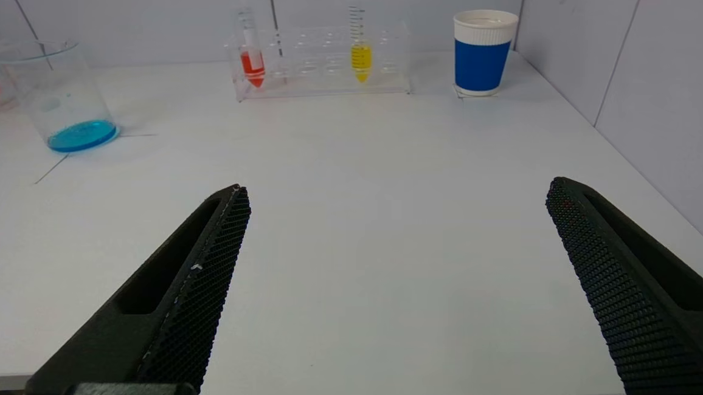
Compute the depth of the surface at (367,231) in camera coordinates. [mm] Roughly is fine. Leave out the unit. 319
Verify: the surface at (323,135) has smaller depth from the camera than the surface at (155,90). yes
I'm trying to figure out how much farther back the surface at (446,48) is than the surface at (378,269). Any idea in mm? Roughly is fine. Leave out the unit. 389
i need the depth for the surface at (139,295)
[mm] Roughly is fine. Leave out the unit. 84
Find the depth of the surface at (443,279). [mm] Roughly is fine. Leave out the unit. 273
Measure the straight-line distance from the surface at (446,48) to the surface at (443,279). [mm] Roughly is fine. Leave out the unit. 516
